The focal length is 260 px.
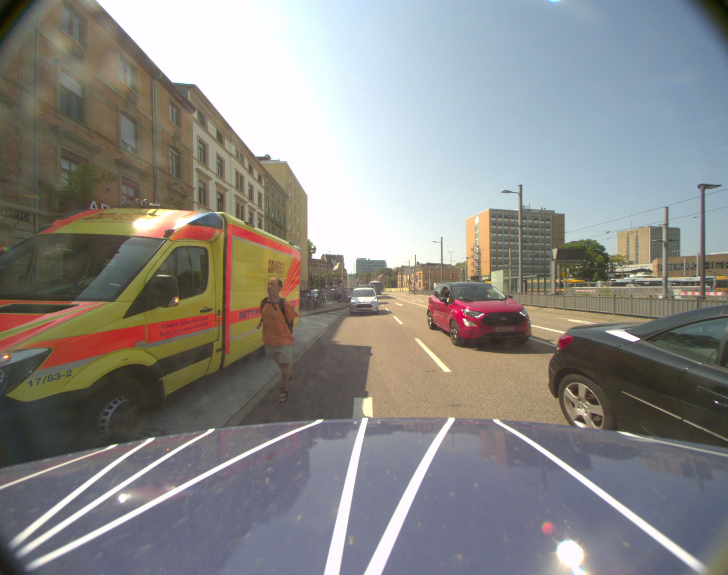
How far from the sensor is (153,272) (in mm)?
2779

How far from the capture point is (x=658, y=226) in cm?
1874

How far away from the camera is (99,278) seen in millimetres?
3697

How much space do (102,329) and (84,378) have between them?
41 cm

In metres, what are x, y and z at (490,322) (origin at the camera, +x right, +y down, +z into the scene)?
(2.71, 0.70, 5.54)

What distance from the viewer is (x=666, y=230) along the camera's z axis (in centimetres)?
1844

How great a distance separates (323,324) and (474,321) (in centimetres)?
742

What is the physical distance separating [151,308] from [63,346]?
2.06ft

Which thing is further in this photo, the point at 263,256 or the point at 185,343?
the point at 263,256

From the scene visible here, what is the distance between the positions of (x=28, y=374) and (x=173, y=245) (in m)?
1.70

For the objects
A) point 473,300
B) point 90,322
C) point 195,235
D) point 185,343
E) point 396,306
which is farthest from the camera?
point 396,306

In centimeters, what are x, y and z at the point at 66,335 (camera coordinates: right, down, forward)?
(-239, 36, 204)

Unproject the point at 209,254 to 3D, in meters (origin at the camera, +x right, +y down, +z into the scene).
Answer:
(-2.20, -0.51, 3.62)

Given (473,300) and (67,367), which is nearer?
(67,367)

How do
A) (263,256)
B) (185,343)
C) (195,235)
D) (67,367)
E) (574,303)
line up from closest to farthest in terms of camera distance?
1. (67,367)
2. (185,343)
3. (195,235)
4. (263,256)
5. (574,303)

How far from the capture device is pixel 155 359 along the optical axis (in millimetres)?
2732

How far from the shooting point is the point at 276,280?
225 inches

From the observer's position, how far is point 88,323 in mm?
2210

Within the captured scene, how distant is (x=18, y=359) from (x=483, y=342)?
634 centimetres

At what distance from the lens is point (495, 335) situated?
18.2 ft

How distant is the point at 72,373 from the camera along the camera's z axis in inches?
79.2

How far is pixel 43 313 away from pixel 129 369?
30.7 inches

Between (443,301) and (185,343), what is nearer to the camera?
(185,343)
